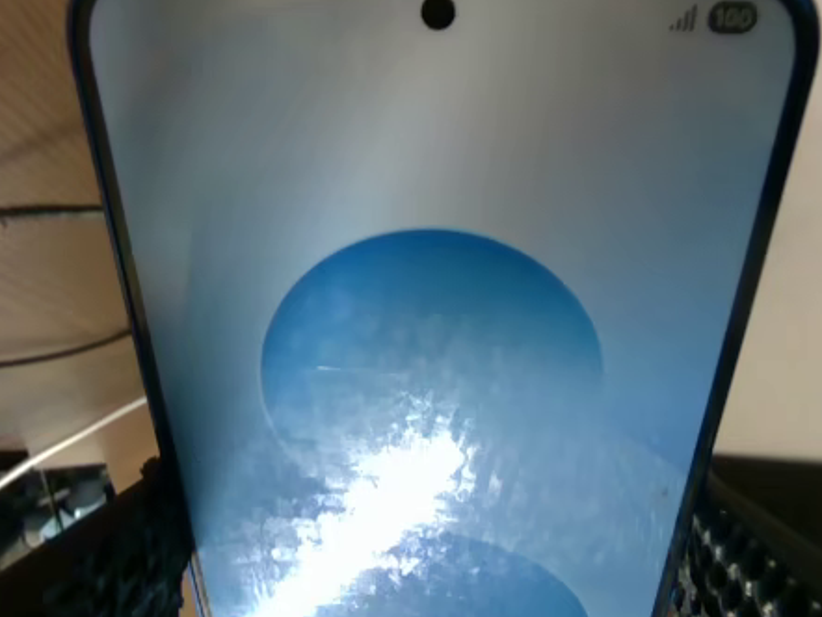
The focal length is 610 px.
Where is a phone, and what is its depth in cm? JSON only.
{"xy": [443, 153], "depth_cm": 6.8}
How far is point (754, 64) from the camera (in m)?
0.06
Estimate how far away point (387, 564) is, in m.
0.09
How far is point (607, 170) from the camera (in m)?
0.07
